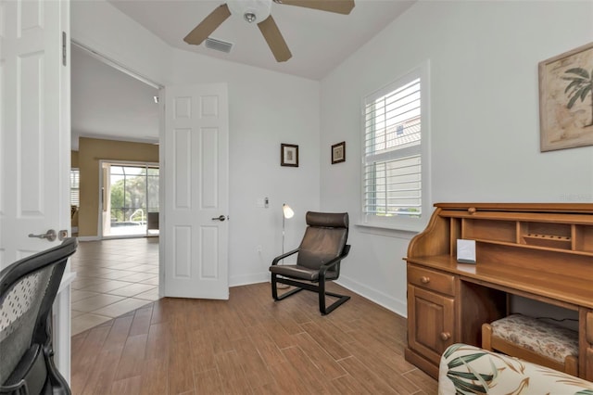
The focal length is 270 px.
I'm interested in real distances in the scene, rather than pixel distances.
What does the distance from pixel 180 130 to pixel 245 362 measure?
8.20 ft

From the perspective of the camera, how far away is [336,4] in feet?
6.11

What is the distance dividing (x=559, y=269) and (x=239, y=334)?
2.22 metres

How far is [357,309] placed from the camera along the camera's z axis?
9.05ft

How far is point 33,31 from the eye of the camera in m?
1.46

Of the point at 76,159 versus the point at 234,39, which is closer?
the point at 234,39

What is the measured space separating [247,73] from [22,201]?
2922mm

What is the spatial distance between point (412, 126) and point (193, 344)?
2.69 meters

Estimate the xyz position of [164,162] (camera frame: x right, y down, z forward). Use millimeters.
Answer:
(-1540, -405, 3102)

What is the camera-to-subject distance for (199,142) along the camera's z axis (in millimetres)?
3080

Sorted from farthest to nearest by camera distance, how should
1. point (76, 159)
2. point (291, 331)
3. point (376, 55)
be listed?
point (76, 159) → point (376, 55) → point (291, 331)

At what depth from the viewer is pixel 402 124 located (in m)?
2.67

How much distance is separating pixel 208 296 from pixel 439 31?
3.45 meters

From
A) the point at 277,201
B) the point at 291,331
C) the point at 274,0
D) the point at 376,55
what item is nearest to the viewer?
the point at 274,0

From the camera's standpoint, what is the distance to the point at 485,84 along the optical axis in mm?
1933

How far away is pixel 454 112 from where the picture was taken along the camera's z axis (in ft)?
7.05

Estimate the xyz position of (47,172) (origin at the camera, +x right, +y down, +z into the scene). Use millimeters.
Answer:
(-1356, -134, 1449)

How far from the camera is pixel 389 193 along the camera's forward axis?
9.32 feet

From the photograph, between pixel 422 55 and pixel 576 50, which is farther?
pixel 422 55

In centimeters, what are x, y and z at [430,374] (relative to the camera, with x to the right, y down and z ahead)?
(85, 112, 169)

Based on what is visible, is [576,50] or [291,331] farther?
[291,331]

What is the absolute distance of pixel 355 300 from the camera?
2996mm

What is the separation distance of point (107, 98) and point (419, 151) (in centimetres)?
515
